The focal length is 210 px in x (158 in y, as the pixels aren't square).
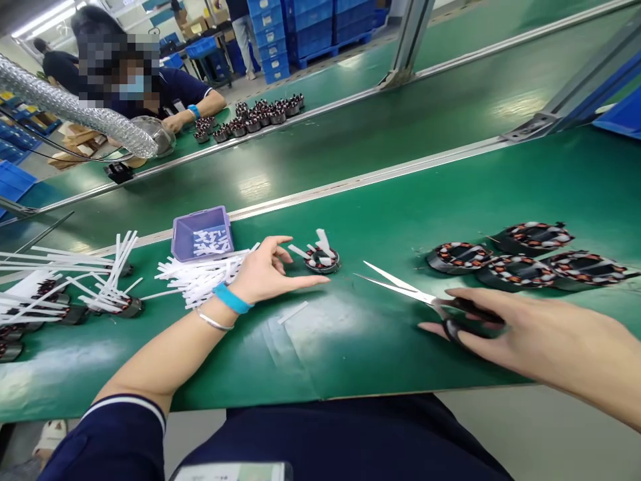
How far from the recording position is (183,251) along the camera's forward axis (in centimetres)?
36.0

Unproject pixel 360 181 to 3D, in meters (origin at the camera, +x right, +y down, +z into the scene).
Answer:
(0.074, -0.160, 0.499)

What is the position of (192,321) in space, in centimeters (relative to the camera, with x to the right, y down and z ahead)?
(-15.6, 14.0, 23.3)

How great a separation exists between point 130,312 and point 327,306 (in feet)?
1.120

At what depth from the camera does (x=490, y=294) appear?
0.923 ft

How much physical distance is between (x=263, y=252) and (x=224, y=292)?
8.7 cm

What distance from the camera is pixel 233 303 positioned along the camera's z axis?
24.6cm

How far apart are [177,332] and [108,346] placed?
0.230 metres

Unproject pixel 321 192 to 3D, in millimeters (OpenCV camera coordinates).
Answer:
(-1, -135, 484)

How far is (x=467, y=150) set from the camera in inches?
21.02

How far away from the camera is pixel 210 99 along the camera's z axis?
0.784 m

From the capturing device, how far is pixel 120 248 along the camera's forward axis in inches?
12.44

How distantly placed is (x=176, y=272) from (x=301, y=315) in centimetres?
24.8

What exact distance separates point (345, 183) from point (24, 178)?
1591 millimetres

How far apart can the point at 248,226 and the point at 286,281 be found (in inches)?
8.47

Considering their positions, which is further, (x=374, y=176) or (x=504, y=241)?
(x=374, y=176)

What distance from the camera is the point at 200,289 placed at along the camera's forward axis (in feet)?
1.061

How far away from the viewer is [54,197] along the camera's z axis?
0.664 meters

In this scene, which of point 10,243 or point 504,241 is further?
point 10,243

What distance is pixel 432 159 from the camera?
51.8 cm
